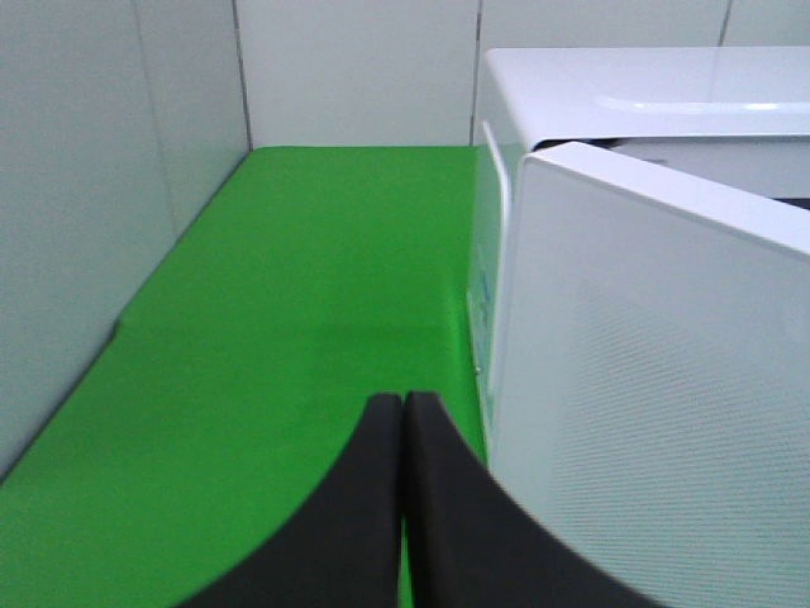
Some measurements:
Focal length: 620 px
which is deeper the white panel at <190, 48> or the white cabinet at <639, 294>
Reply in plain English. Of the white panel at <190, 48> and the white cabinet at <639, 294>, the more remote from the camera is the white panel.
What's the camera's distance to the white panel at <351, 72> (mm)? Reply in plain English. In this image, the depth of the white panel at <351, 72> is roughly 965 mm.
